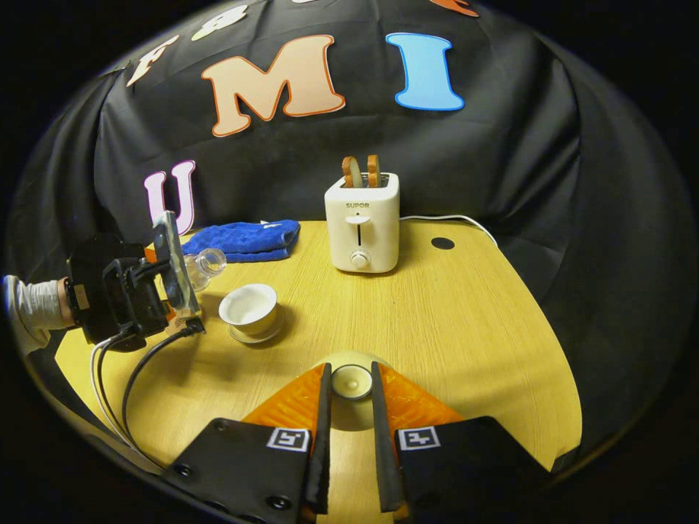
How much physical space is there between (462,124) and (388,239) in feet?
1.256

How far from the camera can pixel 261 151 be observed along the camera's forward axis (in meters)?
0.561

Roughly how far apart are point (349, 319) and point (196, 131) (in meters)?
0.743

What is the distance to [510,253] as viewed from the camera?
57.4 cm

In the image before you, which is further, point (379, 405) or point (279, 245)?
point (279, 245)

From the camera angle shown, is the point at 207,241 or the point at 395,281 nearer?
the point at 395,281

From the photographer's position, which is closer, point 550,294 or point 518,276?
point 518,276

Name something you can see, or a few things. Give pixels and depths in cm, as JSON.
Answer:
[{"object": "teacup", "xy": [250, 303], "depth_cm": 33.0}, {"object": "wooden table", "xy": [454, 335], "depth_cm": 28.9}]

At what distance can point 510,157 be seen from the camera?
0.422m

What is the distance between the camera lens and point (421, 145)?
0.479 meters

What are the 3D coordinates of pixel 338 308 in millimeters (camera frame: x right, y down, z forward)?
(-17, 84, 364)

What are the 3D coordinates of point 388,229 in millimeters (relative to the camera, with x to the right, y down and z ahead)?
(63, -60, 374)

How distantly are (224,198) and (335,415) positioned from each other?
76.6cm

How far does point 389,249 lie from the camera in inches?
15.63

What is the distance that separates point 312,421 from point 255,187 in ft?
2.318

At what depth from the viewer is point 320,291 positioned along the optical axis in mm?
405

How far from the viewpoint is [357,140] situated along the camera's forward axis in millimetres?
510

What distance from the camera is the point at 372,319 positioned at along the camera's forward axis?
33.8 centimetres
